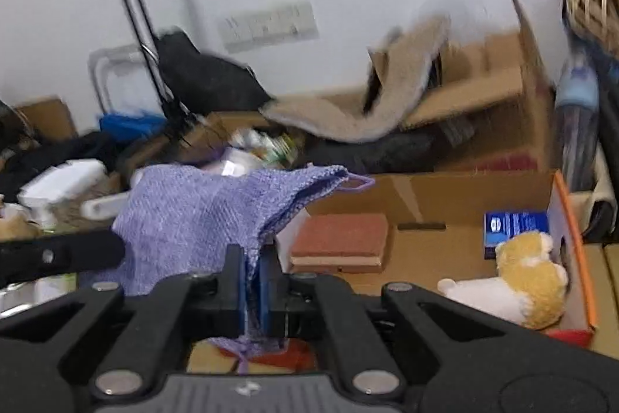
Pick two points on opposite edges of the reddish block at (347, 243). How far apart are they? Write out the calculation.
Physical size ≈ 10.4 cm
Edges: (293, 243), (387, 243)
Apparent size = 387 − 293 = 94 px
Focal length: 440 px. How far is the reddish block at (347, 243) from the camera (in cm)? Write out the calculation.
Depth = focal length × physical size ÷ apparent size = 440 × 10.4 ÷ 94 = 48.7 cm
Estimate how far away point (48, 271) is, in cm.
13.1
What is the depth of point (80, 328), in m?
0.073
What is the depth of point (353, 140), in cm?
56.2
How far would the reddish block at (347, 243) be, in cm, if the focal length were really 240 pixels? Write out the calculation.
Depth = focal length × physical size ÷ apparent size = 240 × 10.4 ÷ 94 = 26.6 cm
